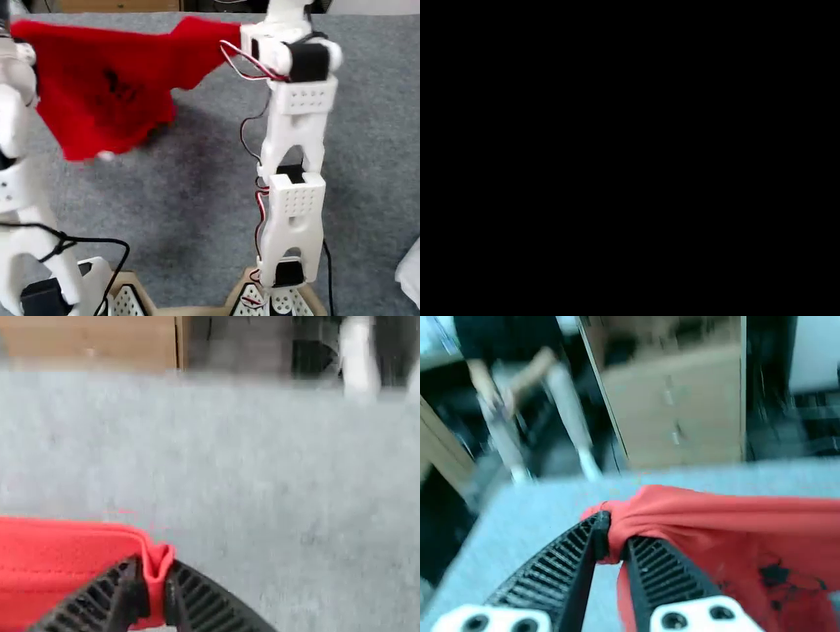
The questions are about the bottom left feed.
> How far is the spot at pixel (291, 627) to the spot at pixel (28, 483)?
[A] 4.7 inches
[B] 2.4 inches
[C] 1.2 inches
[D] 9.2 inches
[D]
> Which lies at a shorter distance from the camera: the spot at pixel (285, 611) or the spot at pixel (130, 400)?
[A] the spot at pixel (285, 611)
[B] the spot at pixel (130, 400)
[A]
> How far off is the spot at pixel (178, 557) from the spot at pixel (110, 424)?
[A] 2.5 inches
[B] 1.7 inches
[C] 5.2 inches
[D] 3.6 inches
[C]
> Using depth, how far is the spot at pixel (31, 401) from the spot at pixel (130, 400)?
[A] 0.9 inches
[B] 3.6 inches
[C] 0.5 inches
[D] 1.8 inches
[B]
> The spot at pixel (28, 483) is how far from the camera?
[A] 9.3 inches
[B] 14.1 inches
[B]
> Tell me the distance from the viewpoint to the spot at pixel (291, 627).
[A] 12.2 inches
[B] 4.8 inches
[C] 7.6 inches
[A]
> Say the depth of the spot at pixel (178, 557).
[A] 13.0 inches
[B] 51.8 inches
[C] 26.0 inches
[A]
